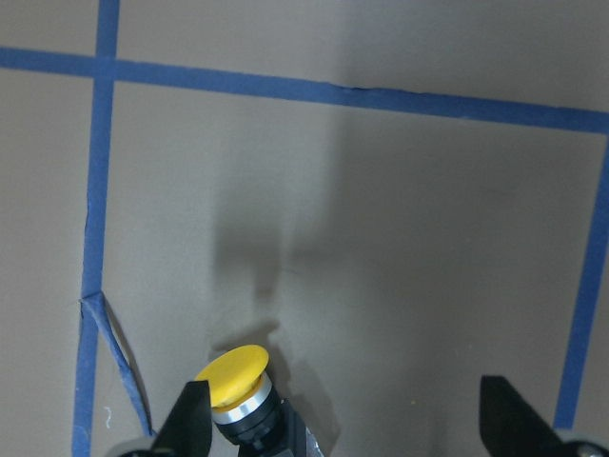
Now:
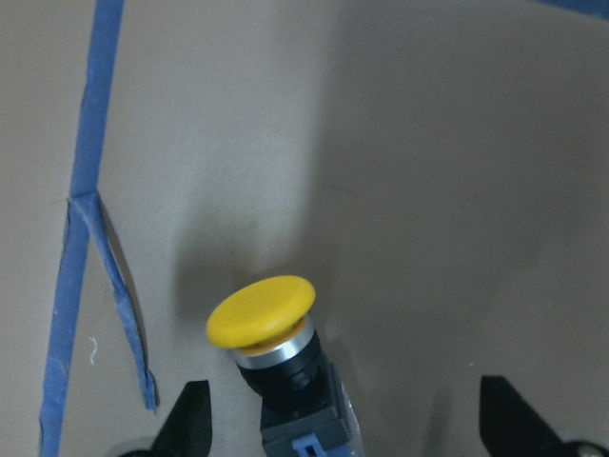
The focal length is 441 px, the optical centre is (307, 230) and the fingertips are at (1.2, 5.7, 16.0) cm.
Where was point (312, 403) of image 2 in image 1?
[273, 447]
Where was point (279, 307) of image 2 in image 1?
[240, 372]
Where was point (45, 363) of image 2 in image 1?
[71, 430]
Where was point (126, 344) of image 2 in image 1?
[132, 410]
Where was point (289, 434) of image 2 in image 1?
out of view
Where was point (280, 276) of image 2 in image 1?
[243, 346]
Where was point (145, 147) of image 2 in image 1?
[135, 254]
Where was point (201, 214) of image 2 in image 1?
[181, 302]
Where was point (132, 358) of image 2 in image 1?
[138, 421]
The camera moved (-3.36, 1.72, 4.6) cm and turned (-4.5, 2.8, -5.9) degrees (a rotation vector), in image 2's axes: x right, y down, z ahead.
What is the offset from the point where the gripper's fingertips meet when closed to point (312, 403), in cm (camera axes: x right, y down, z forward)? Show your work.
Same point in image 1: (273, 447)
Lens distortion: small
With the camera's turn undone = (273, 447) rotated by (4.5, -2.8, 5.9) degrees = (233, 401)
Disparity in x = 233 - 312 = -79 px
Pixels from centre = 233 - 307 = -74 px
Depth = (focal length * move right - pixels from centre * move ahead) / disparity = (441 * (-3.36) - (-74) * 4.6) / (-79) = (-1481.76 - (-340.4)) / (-79) = -1141.36 / (-79) = 14.4 cm
Right of the camera = (x - centre x) * depth / focal length = (312 - 307) * 14.4 / 441 = 0.2 cm
Down from the camera = (y - centre y) * depth / focal length = (403 - 230) * 14.4 / 441 = 5.6 cm
Offset = (right, down, depth) - fingertips = (0.2, 5.6, 14.4) - (1.2, 5.7, 16.0) = (-1.0, -0.1, -1.6) cm
Between the fingers? yes
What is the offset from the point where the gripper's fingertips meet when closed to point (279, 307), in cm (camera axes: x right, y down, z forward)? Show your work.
Same point in image 1: (240, 372)
Lens distortion: small
With the camera's turn undone = (240, 372) rotated by (4.5, -2.8, 5.9) degrees = (207, 327)
Disparity in x = 207 - 279 = -72 px
Pixels from centre = 207 - 307 = -100 px
Depth = (focal length * move right - pixels from centre * move ahead) / disparity = (441 * (-3.36) - (-100) * 4.6) / (-72) = (-1481.76 - (-460)) / (-72) = -1021.76 / (-72) = 14.2 cm
Right of the camera = (x - centre x) * depth / focal length = (279 - 307) * 14.2 / 441 = -0.9 cm
Down from the camera = (y - centre y) * depth / focal length = (307 - 230) * 14.2 / 441 = 2.5 cm
Offset = (right, down, depth) - fingertips = (-0.9, 2.5, 14.2) - (1.2, 5.7, 16.0) = (-2.1, -3.2, -1.8) cm
Between the fingers? no
